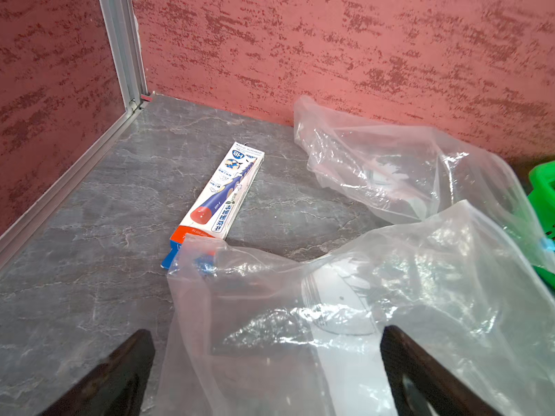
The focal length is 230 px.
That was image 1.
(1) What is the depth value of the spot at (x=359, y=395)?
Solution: 0.199m
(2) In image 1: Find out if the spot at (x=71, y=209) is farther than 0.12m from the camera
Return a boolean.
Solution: true
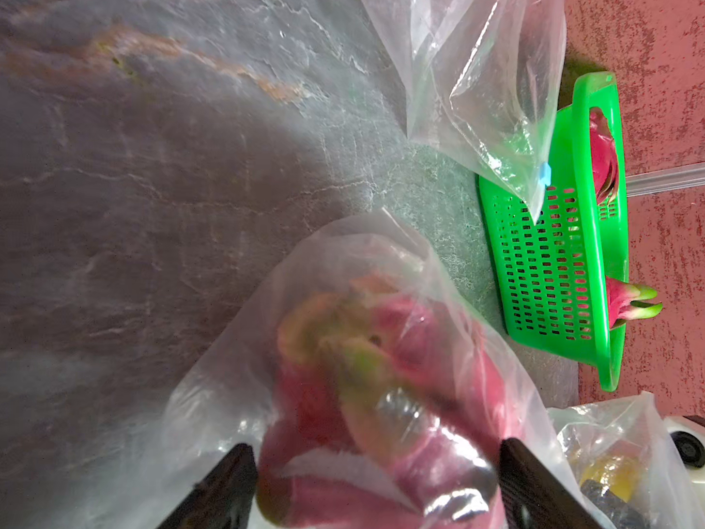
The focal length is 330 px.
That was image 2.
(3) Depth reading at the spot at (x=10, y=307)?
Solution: 0.092m
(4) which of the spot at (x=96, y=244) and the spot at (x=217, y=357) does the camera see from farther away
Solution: the spot at (x=217, y=357)
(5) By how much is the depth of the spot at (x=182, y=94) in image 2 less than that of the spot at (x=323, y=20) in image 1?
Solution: 0.224m
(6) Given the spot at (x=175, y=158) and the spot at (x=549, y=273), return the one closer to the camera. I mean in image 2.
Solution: the spot at (x=175, y=158)
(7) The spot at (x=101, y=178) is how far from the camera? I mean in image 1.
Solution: 0.275m
